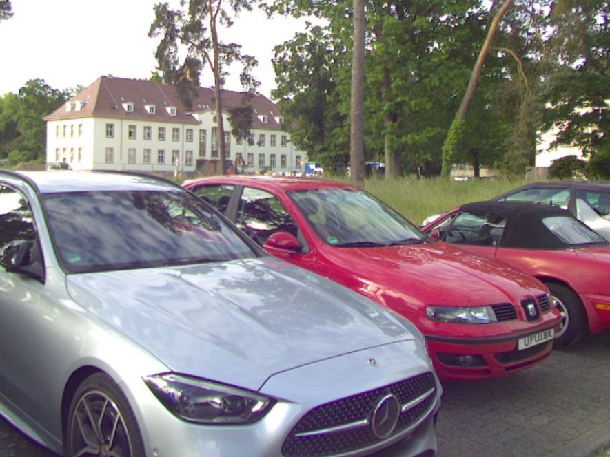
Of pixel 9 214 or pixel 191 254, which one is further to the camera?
pixel 9 214

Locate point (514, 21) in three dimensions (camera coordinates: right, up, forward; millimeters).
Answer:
(13697, 13245, 46762)

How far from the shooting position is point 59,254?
3.45m

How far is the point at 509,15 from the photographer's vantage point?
46.8 m

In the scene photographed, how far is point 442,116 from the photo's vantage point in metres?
48.3

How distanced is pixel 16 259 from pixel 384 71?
45678mm

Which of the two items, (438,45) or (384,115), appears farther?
(438,45)

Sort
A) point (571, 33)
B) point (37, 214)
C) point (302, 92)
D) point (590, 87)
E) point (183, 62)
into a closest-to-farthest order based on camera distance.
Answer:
point (37, 214) → point (571, 33) → point (590, 87) → point (183, 62) → point (302, 92)

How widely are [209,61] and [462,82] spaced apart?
21.0 metres

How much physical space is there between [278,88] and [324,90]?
629 cm

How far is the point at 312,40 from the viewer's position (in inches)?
2910

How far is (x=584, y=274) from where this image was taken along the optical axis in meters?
6.37

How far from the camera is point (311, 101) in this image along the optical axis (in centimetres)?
7432

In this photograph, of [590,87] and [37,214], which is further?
[590,87]

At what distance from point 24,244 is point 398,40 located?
163 ft

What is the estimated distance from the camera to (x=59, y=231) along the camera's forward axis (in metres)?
3.70

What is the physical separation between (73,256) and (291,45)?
73.4m

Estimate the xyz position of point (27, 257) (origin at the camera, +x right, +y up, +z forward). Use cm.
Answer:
(-141, -15, 333)

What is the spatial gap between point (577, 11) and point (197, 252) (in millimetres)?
44454

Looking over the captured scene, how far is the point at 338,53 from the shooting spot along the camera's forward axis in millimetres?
72137

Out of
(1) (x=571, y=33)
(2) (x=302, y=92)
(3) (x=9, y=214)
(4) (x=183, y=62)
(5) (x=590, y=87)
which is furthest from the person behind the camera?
(2) (x=302, y=92)

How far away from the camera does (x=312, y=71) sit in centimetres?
7356

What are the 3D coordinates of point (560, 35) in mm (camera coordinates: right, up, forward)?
(15349, 11382, 43365)
